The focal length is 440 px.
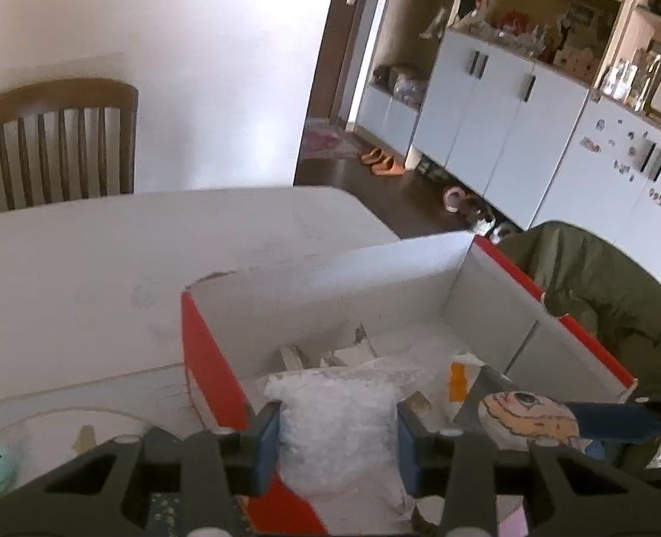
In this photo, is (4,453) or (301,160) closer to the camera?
(4,453)

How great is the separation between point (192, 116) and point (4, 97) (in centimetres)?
55.0

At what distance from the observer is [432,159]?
8.321 feet

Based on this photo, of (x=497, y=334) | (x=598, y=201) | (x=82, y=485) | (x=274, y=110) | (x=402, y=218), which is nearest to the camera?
(x=82, y=485)

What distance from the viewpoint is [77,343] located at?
13.35 inches

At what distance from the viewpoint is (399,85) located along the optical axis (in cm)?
264.9

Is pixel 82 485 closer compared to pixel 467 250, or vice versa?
pixel 82 485

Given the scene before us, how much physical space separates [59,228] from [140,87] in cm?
75.9

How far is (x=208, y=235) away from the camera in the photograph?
50.0cm

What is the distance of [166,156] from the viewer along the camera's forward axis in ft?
3.954

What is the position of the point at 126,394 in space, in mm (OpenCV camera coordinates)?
(-162, 96, 312)

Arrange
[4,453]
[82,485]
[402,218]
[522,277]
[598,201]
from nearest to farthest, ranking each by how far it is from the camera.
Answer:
[82,485]
[4,453]
[522,277]
[598,201]
[402,218]

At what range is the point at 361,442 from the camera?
5.31 inches

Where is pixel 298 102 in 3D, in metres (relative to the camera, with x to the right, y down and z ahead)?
(-0.102, -0.518, 1.309)

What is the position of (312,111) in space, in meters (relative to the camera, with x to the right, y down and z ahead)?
(-0.136, -1.142, 3.081)

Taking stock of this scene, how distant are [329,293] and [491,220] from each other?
6.893ft

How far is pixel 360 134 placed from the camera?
3.061 metres

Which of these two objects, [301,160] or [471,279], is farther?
[301,160]

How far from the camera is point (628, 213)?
1.532 meters

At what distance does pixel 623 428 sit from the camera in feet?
0.539

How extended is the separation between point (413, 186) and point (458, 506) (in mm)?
2626

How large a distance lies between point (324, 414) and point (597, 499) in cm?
9.4

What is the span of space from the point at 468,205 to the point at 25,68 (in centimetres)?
218.2
